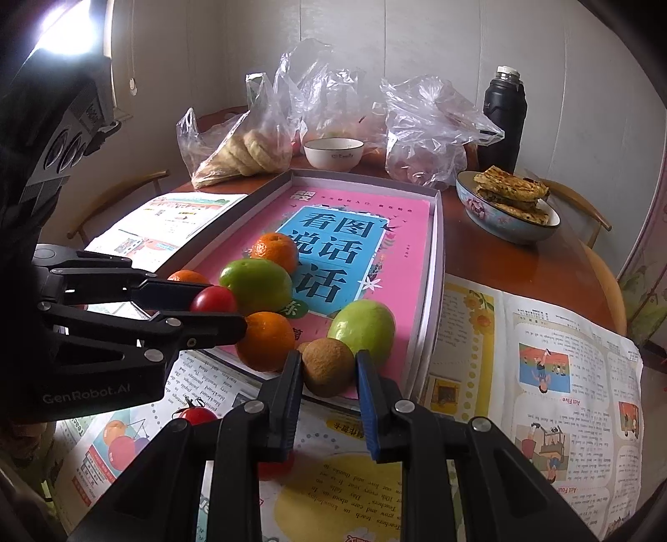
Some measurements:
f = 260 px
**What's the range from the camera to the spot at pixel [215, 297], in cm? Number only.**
13.6

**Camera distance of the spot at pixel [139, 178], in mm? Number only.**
753

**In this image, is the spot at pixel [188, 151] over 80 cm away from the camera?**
No

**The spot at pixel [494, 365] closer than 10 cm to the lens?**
No

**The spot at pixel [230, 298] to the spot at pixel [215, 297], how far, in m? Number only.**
0.009

